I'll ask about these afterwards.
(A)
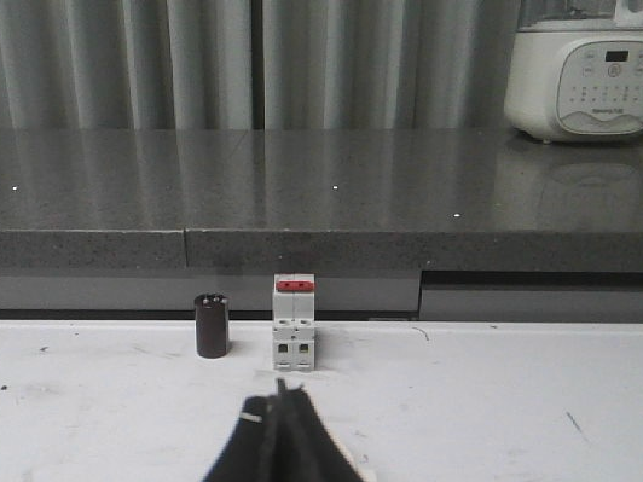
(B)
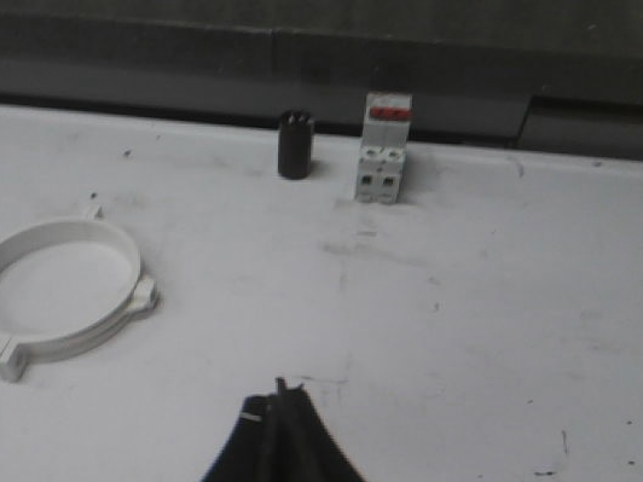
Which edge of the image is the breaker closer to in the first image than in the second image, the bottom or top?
Bottom.
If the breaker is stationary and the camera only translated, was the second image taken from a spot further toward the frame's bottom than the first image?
Yes.
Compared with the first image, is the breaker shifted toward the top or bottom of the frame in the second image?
Top.
